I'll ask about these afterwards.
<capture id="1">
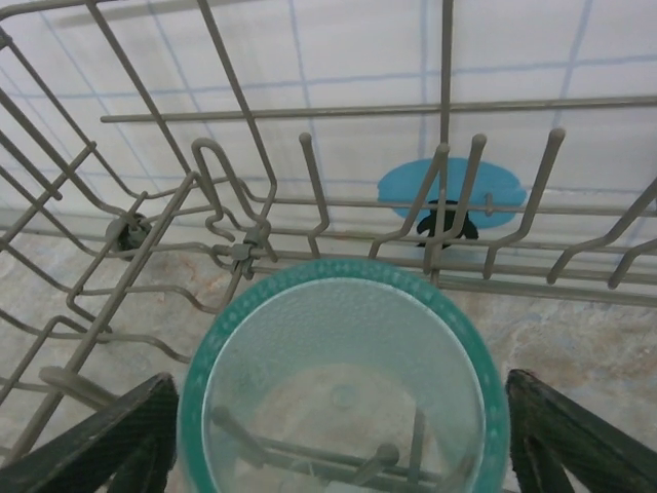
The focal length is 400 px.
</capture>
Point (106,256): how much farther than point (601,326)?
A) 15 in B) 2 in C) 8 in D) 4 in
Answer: B
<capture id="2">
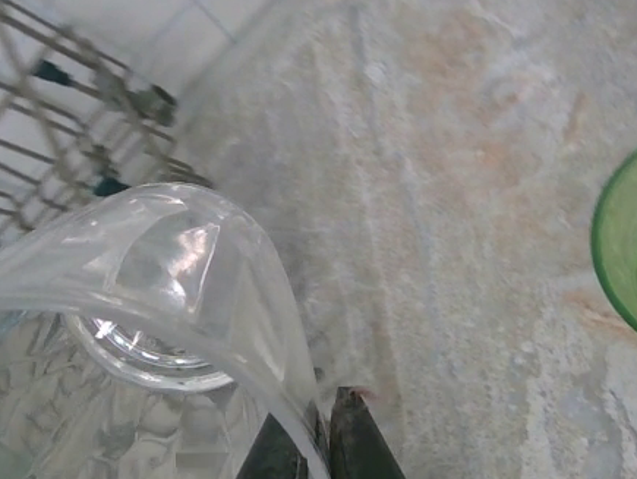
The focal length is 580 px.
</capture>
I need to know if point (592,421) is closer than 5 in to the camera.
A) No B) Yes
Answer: A
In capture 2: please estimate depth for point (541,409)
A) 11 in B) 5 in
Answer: A
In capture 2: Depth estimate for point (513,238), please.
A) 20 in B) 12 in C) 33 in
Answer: B
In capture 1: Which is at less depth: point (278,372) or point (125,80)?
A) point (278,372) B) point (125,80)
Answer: A
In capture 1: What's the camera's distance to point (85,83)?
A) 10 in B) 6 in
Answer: A
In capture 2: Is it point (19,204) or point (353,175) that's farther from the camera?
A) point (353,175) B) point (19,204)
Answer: B
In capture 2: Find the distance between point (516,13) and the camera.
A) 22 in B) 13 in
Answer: B
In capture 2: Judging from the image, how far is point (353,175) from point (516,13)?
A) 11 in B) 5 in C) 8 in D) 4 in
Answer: B
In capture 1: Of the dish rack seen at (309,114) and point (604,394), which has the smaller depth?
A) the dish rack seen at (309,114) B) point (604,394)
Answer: B
